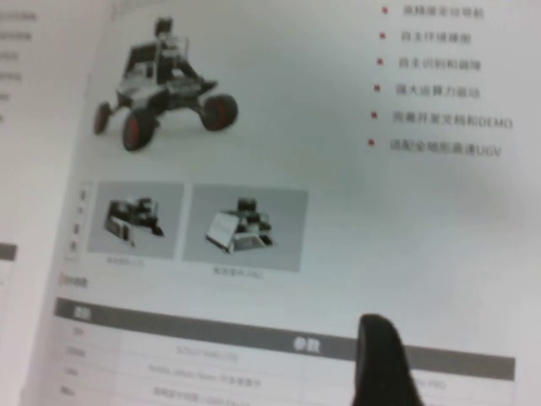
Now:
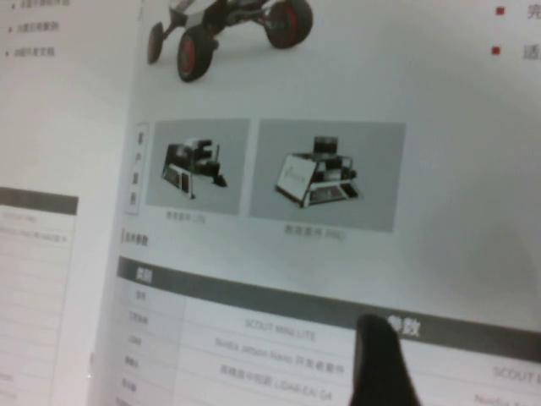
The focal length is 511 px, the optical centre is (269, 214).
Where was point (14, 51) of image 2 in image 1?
out of view
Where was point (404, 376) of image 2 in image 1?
on the gripper
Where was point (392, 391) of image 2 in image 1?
on the gripper
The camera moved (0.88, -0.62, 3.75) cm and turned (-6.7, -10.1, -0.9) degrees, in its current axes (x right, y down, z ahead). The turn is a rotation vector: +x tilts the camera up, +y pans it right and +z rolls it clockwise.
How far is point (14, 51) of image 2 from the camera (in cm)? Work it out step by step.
Match in image 1: out of view, so can't triangulate
Depth ≈ 21.2 cm
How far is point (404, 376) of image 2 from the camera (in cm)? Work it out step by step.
Match in image 1: it moves with the camera, so can't triangulate
Depth ≈ 8.8 cm
